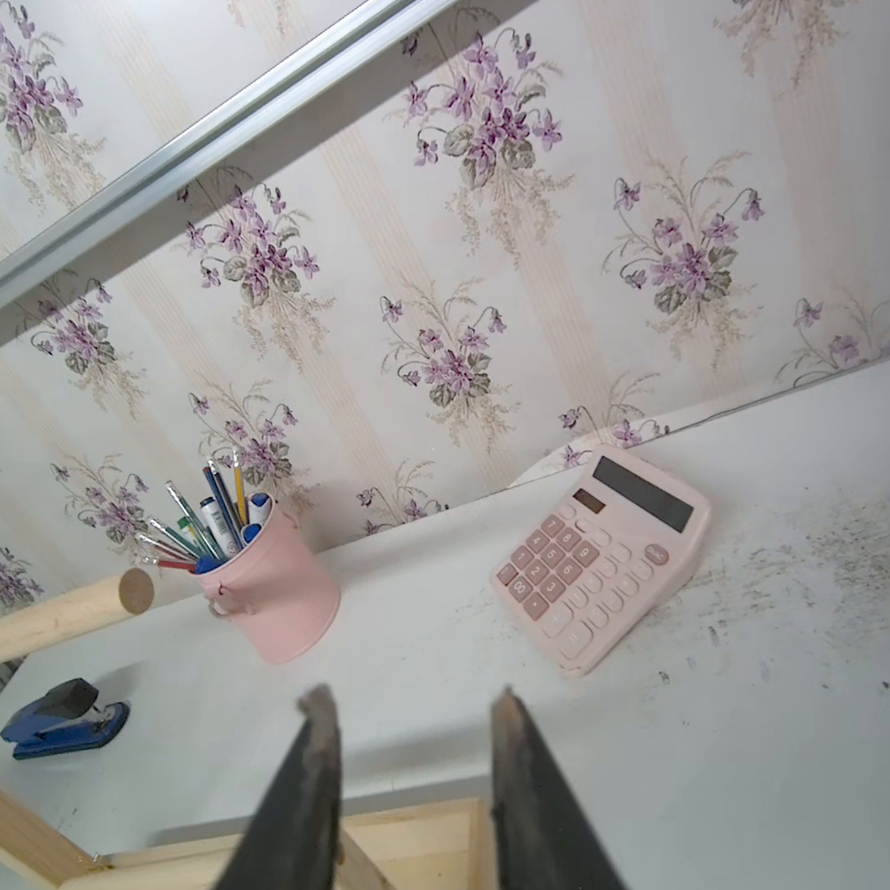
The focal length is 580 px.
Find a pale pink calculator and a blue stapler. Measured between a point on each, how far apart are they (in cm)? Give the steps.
Pale pink calculator: pixel (609, 552), depth ~ 42.0 cm
Blue stapler: pixel (57, 725), depth ~ 57.5 cm
Offset in the image plane ~ 53.1 cm
Depth offset = 57.5 - 42.0 = 15.5 cm
Total distance = sqrt(offset in the image plane**2 + depth offset**2) = sqrt(53.1**2 + 15.5**2) = 55.3 cm
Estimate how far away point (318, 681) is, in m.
0.49
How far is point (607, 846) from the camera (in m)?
0.30
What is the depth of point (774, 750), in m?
0.30
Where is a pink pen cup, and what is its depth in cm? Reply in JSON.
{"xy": [270, 591], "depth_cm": 50.4}
